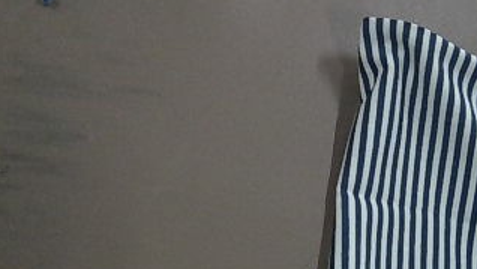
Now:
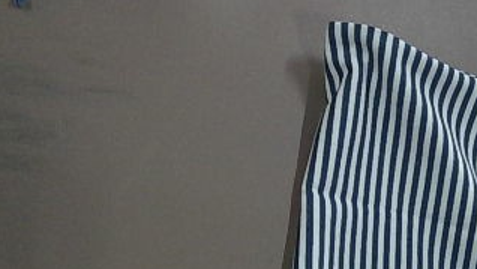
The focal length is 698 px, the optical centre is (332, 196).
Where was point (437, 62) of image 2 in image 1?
[475, 58]
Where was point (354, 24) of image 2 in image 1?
[390, 20]
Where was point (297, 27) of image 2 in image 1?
[330, 24]
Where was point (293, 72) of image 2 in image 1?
[325, 70]
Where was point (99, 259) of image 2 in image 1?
[131, 265]
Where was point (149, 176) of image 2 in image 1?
[180, 179]
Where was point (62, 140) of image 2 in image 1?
[92, 142]
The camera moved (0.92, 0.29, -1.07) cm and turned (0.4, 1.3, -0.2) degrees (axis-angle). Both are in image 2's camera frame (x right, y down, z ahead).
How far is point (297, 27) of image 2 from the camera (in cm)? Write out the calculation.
Same point in image 1: (330, 24)
Lens distortion: small
Corrected for the turn = (330, 24) rotated by (-0.4, -1.3, 0.2) degrees = (315, 29)
Disparity in x = 315 − 297 = 18 px
Pixels from centre = 315 − 332 = -17 px
Depth = (focal length × move right − pixels from centre × move ahead) ÷ disparity = (698 × 0.92 − (-17) × (-1.07)) ÷ 18 = (642.16 − 18.19) ÷ 18 = 623.97 ÷ 18 = 34.7 cm
